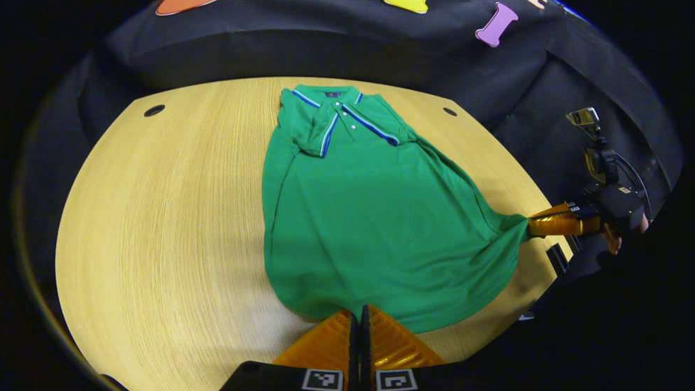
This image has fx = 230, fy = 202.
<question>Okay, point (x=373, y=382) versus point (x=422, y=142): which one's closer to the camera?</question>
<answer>point (x=373, y=382)</answer>
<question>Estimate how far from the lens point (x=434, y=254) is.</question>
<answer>23.6 cm</answer>
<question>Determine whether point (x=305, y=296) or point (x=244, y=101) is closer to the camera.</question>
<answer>point (x=305, y=296)</answer>
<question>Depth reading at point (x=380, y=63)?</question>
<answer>57.0 cm</answer>
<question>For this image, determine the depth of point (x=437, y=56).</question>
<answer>55.7 cm</answer>
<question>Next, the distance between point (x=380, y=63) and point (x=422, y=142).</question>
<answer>39.2 cm</answer>
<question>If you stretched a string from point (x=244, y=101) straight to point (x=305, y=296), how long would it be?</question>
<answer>42.0 cm</answer>
